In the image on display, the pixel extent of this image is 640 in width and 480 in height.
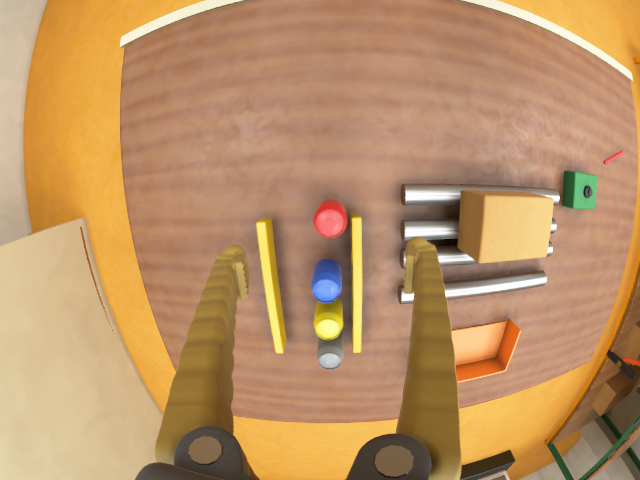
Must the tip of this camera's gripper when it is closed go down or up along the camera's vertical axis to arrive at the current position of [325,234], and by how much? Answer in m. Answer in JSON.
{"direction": "up", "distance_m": 0.027}

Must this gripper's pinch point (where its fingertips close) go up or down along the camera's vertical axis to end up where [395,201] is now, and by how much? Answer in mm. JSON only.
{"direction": "up", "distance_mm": 85}

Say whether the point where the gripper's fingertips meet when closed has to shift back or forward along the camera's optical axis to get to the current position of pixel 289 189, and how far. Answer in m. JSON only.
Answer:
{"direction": "forward", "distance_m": 0.199}

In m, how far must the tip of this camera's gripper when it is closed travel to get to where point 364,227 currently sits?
0.225

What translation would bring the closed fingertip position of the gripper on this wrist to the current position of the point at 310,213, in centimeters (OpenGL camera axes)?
(-2.1, 6.5, -20.8)

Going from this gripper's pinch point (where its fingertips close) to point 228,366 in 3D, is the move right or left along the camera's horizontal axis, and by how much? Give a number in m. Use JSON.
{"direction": "left", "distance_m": 0.048}

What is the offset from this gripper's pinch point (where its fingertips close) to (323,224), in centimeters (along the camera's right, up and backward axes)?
(0.0, 4.1, -12.3)

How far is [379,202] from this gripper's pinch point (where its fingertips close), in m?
0.233

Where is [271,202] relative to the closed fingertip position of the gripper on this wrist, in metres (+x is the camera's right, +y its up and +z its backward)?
(-0.088, 0.084, -0.206)

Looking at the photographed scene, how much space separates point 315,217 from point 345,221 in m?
0.042

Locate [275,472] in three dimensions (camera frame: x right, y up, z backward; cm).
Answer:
(-51.1, -266.8, -212.5)

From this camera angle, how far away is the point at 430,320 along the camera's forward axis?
105 mm

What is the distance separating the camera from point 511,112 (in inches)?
14.30

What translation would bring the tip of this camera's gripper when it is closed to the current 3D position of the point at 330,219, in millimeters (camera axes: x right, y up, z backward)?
(9, 47, -120)

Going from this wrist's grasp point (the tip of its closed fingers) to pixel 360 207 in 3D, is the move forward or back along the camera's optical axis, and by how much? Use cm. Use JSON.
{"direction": "forward", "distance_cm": 20.1}

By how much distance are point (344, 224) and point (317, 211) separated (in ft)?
0.140

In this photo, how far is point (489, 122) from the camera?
1.229 ft

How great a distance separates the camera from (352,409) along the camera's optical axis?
570 mm

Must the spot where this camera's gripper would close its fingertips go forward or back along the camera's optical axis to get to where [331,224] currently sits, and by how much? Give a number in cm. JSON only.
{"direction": "forward", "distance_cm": 12.2}

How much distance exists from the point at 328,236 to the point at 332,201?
2.60 inches
